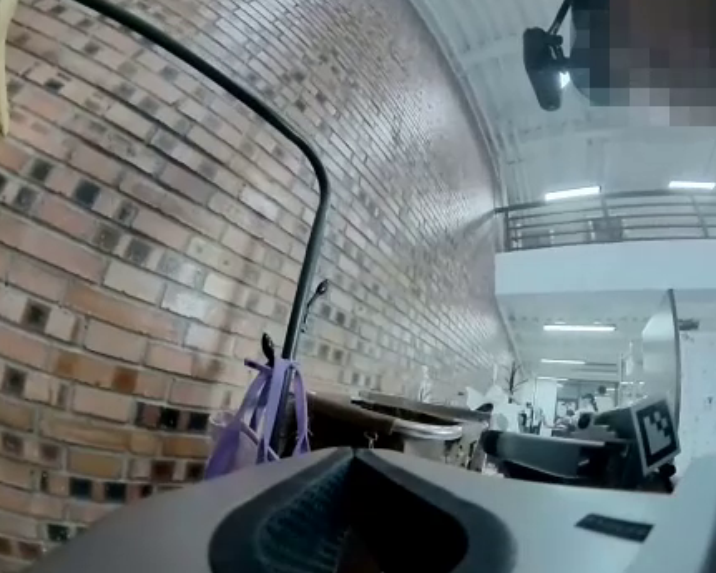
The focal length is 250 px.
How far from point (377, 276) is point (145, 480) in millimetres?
995

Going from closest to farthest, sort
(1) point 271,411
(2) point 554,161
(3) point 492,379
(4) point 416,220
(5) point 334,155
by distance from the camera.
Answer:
(1) point 271,411 → (5) point 334,155 → (4) point 416,220 → (3) point 492,379 → (2) point 554,161

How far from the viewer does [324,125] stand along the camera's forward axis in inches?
34.52

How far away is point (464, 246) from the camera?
7.007 ft

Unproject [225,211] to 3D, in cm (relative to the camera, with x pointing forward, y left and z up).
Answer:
(56.8, 32.0, 18.9)

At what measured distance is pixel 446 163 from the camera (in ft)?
6.490

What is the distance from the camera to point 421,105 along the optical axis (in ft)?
5.643

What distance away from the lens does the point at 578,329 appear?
3.899 metres

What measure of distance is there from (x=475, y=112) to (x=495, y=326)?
3.723 m

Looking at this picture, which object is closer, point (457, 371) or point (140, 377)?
point (140, 377)

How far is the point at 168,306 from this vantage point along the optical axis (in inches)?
17.60

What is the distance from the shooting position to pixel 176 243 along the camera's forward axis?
18.66 inches

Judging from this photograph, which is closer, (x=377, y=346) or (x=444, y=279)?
(x=377, y=346)

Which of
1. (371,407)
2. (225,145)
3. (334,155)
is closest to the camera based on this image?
(225,145)

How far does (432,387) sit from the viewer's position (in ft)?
4.695

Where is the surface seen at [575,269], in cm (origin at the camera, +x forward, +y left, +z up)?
(282.8, -294.1, 31.8)

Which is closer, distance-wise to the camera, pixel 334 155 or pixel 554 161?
pixel 334 155

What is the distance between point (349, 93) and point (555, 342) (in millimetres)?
5830

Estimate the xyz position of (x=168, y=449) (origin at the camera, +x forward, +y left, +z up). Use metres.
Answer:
(0.387, 0.409, -0.335)

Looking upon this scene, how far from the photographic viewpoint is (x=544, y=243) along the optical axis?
3540 mm

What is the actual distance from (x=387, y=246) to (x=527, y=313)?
13.333ft

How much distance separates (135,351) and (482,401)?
1.012 metres

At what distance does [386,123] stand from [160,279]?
50.95 inches
